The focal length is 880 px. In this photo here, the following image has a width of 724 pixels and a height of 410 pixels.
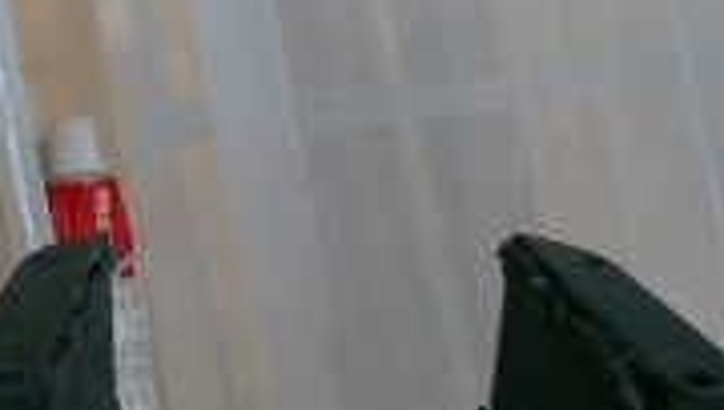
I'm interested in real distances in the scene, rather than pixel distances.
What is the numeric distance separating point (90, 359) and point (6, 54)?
83mm

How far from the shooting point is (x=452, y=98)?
32.1cm

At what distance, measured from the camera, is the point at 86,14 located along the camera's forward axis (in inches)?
10.34

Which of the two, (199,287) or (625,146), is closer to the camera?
(199,287)

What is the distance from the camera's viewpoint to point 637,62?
366 mm

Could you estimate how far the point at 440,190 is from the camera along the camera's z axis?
31.0 centimetres

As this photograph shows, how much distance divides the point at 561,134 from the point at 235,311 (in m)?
0.149

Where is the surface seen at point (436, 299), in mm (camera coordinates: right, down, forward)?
(24, 32, 301)

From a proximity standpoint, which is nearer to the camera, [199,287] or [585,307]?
[585,307]

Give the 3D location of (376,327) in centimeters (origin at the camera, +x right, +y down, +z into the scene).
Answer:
(0.4, 4.0, 28.5)

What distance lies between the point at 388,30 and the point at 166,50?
81mm

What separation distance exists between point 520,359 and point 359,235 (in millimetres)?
187

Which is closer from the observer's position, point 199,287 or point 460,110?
point 199,287

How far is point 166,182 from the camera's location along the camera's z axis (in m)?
0.264

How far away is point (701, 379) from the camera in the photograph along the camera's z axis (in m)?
0.078

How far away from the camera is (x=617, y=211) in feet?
1.135

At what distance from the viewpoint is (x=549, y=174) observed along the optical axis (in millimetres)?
334
